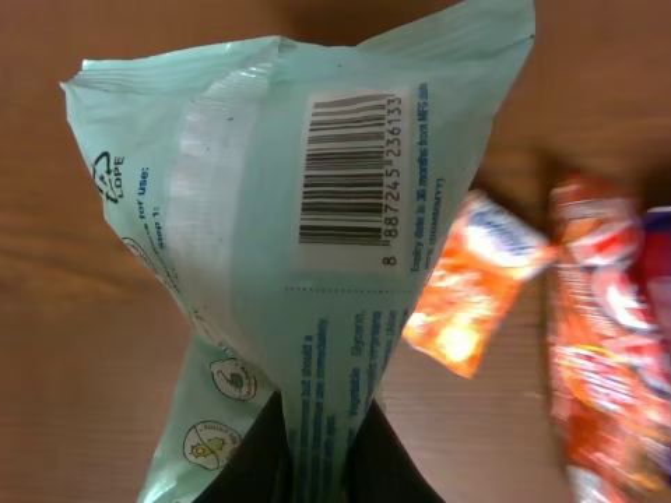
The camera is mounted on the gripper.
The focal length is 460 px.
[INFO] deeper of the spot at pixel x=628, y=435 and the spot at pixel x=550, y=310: the spot at pixel x=550, y=310
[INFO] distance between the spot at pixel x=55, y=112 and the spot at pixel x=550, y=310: 11 inches
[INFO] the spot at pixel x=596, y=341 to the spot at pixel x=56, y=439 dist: 11 inches
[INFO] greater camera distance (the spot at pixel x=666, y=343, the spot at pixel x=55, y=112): the spot at pixel x=55, y=112
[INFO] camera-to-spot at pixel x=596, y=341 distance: 8 inches
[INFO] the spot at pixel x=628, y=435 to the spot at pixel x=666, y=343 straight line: 2 inches
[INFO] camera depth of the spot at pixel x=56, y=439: 10 inches
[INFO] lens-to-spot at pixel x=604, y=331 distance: 8 inches
